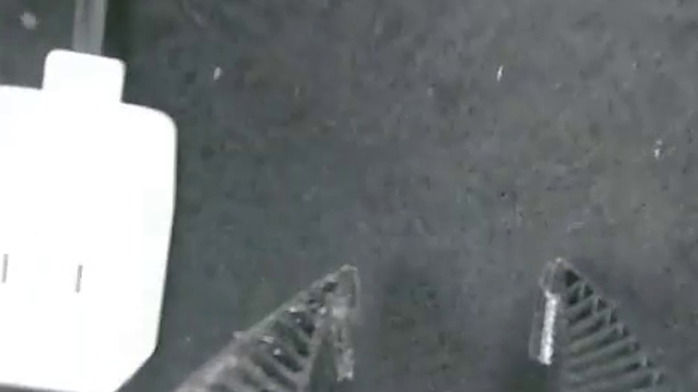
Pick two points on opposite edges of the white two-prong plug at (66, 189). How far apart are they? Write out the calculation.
True size ~ 5.6 cm
Edge pixels: (43, 389), (83, 54)
Size in the image = sqrt((83 - 43)**2 + (389 - 54)**2) = 337 px
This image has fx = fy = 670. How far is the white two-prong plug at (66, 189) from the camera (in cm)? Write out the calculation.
Distance = focal length * true size / size in the image = 670 * 5.6 / 337 = 11.1 cm
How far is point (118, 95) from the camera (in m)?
0.116
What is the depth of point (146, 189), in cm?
11.5
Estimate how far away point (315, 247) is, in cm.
13.4
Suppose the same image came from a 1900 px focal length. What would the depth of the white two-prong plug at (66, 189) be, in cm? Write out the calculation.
Distance = focal length * true size / size in the image = 1900 * 5.6 / 337 = 31.6 cm
